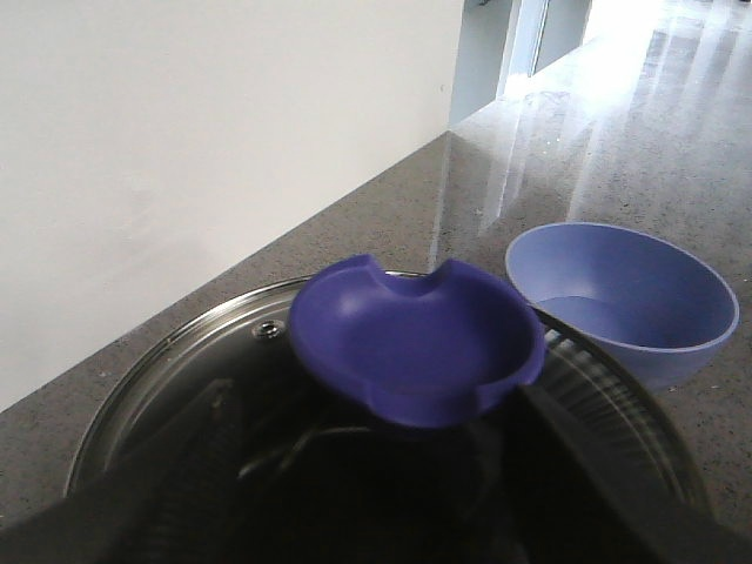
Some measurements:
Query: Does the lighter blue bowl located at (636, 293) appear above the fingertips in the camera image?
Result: yes
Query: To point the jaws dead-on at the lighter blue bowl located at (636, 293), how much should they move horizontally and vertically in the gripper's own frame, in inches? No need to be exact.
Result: 8 in to the right / 4 in down
